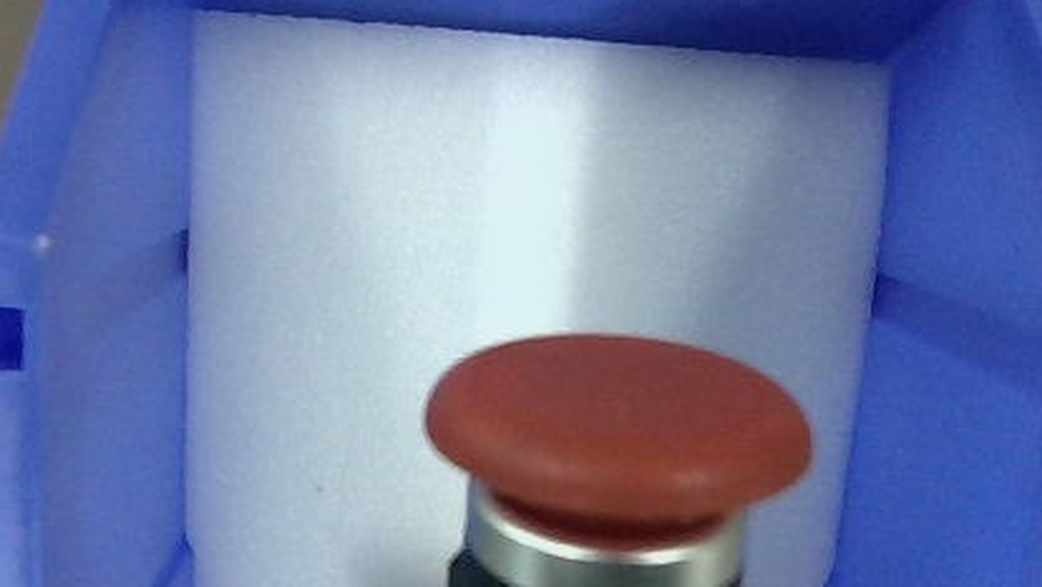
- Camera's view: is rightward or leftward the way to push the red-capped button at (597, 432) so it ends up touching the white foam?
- Leftward.
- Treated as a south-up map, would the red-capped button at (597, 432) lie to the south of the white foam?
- No.
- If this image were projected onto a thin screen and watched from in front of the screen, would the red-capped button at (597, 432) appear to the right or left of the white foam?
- Right.
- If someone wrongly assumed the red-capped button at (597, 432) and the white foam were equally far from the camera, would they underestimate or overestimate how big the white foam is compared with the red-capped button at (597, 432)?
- Underestimate.
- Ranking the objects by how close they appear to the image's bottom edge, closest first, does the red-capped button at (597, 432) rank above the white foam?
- Yes.
